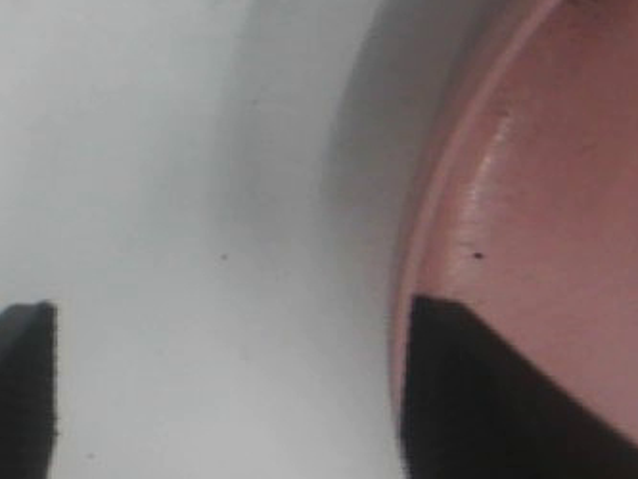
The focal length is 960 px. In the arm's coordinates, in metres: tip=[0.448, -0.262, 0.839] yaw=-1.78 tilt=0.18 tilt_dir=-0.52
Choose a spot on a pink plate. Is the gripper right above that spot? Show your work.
Pink plate: at (589, 213)
Going straight down, the gripper lands at: (205, 232)
Error right in the image ≈ 0.074 m
Error up in the image ≈ 0.002 m
Image right, in the arm's axes = (cos(yaw), sin(yaw)) = (cos(-1.78), sin(-1.78)) = (-0.208, -0.978)
Image up, in the arm's axes = (-sin(yaw), cos(yaw)) = (0.978, -0.208)
Move = error right × image right + error up × image up = 0.074 × (-0.208, -0.978) + 0.002 × (0.978, -0.208) = (-0.013, -0.073) m
Goal = tip + move = (0.448, -0.262) + (-0.013, -0.073) = (0.435, -0.335) m
Length of the move = √((-0.013)² + (-0.073)²) = 0.074 m
Lined up (within 0.02 m)? 0.074 ≥ 0.02, so no
